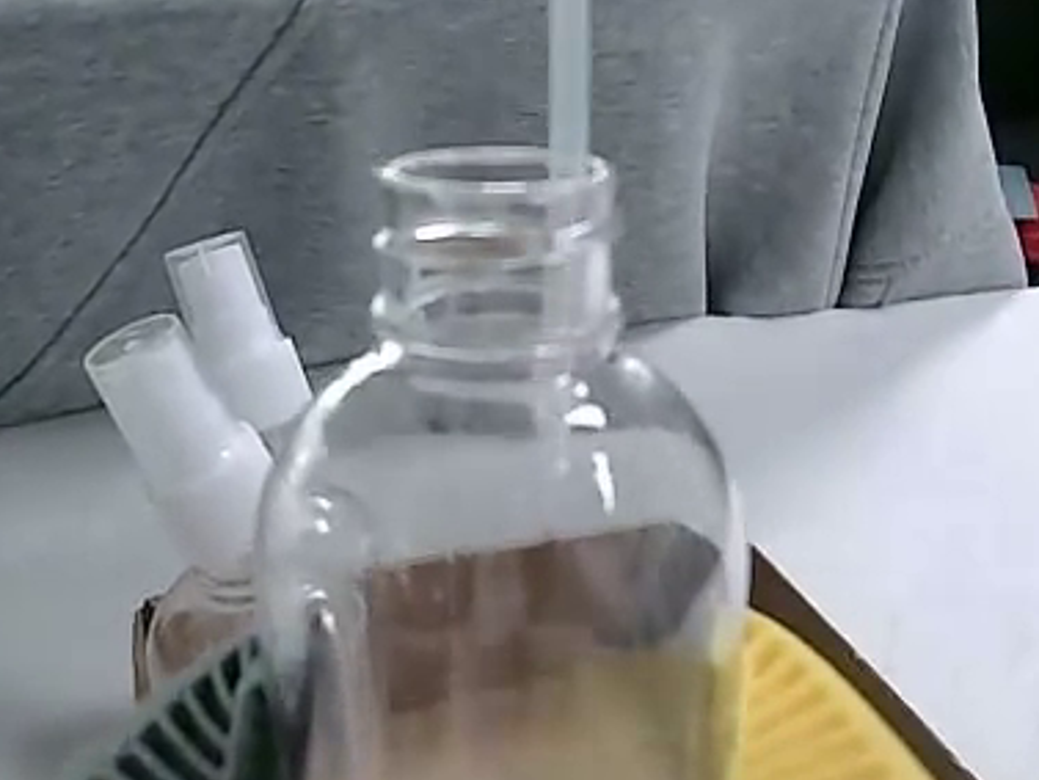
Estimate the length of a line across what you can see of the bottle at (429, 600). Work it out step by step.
Physical size ≈ 4.0 cm
Endpoints: (260, 600), (742, 600)
Size in the image = 742 - 260 = 482 px
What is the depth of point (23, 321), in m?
0.40
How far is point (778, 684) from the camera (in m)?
0.11
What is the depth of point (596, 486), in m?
0.09
